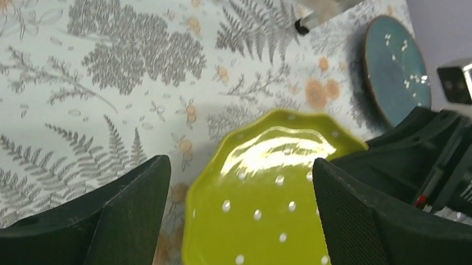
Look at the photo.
required lateral move for the lime green plate seen at [256, 261] - right
